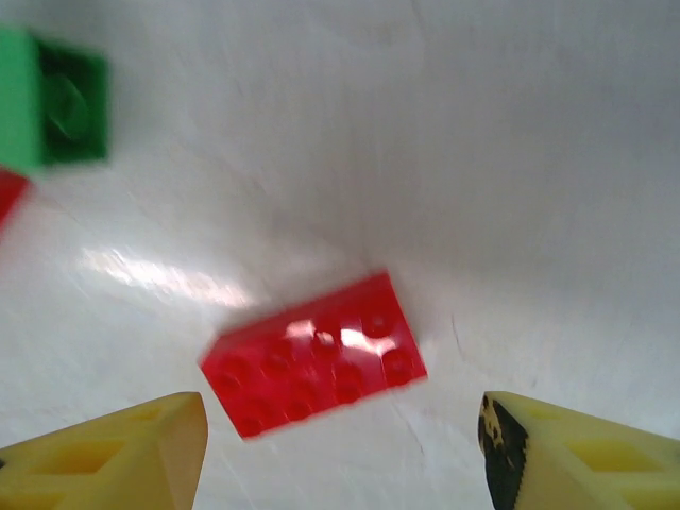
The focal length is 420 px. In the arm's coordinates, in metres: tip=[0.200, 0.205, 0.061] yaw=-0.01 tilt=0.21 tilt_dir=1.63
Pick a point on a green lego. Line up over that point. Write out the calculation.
Green lego: pixel (52, 101)
Spot straight below the gripper: (342, 345)
Gap right in the image ≈ -0.073 m
Gap up in the image ≈ 0.070 m
Image right, in the arm's axes = (cos(yaw), sin(yaw)) = (cos(-0.01), sin(-0.01)) = (1.000, -0.010)
Image up, in the arm's axes = (-sin(yaw), cos(yaw)) = (0.010, 1.000)
Move = gap right × image right + gap up × image up = -0.073 × (1.000, -0.010) + 0.070 × (0.010, 1.000) = (-0.072, 0.071) m
New position = tip + move = (0.200, 0.205) + (-0.072, 0.071) = (0.128, 0.276) m
Distance to move = √((-0.072)² + 0.071²) = 0.101 m
Lined up before the move (within 0.02 m)? 0.101 ≥ 0.02, so no
